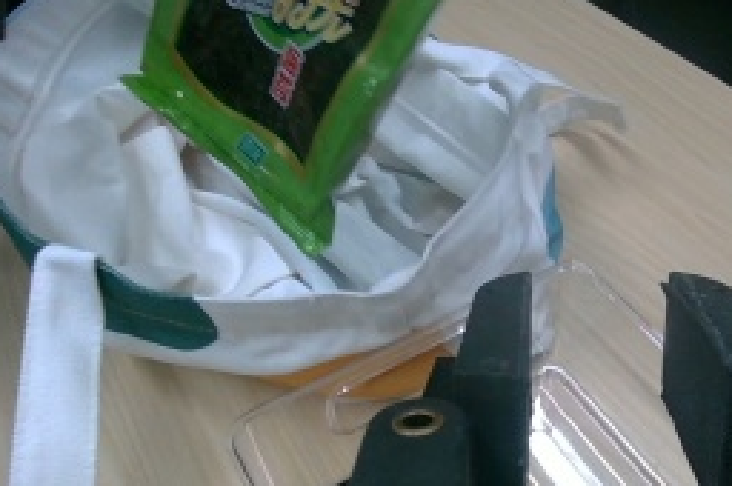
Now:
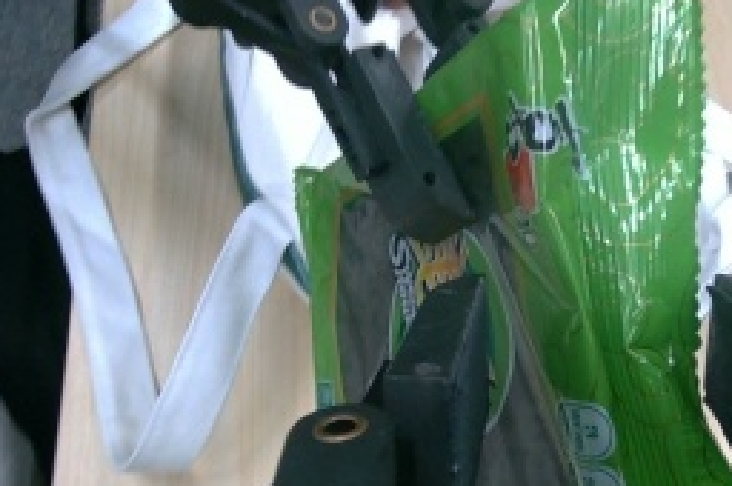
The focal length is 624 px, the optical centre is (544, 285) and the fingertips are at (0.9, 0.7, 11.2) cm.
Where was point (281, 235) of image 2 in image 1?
[87, 258]
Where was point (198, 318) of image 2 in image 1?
[27, 381]
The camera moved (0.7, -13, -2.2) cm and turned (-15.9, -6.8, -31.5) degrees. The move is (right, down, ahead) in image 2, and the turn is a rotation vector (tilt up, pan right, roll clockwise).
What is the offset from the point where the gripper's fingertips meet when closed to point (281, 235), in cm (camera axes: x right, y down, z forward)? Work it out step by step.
Same point in image 1: (87, 258)
Lens distortion: small
Without the rotation = (87, 258) rotated by (15.9, 6.8, 31.5) degrees = (278, -134)
Disparity in y = -134 - 235 = -369 px
Pixels from centre = -134 - 285 = -419 px
Depth = (focal length · move down - pixels from centre · move ahead) / disparity = (624 · (-13) - (-419) · (-2.2)) / (-369) = (-8112 - 921.8) / (-369) = -9033.8 / (-369) = 24.5 cm
Right of the camera = (x - centre x) · depth / focal length = (281 - 544) · 24.5 / 624 = -10.3 cm
Down from the camera = (y - centre y) · depth / focal length = (235 - 285) · 24.5 / 624 = -2.0 cm
From the fingertips = (right, down, depth) - fingertips = (-10.3, -2.0, 24.5) - (0.9, 0.7, 11.2) = (-11.2, -2.7, 13.3) cm
Between the fingers? no
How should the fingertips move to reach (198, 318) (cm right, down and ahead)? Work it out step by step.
Same point in image 1: (27, 381)
Lens distortion: small
Without the rotation = (27, 381) rotated by (15.9, 6.8, 31.5) degrees = (185, -43)
Disparity in y = -43 - 318 = -361 px
Pixels from centre = -43 - 285 = -328 px
Depth = (focal length · move down - pixels from centre · move ahead) / disparity = (624 · (-13) - (-328) · (-2.2)) / (-361) = (-8112 - 721.6) / (-361) = -8833.6 / (-361) = 24.5 cm
Right of the camera = (x - centre x) · depth / focal length = (198 - 544) · 24.5 / 624 = -13.6 cm
Down from the camera = (y - centre y) · depth / focal length = (318 - 285) · 24.5 / 624 = 1.3 cm
From the fingertips = (right, down, depth) - fingertips = (-13.6, 1.3, 24.5) - (0.9, 0.7, 11.2) = (-14.5, 0.6, 13.3) cm
Between the fingers? no
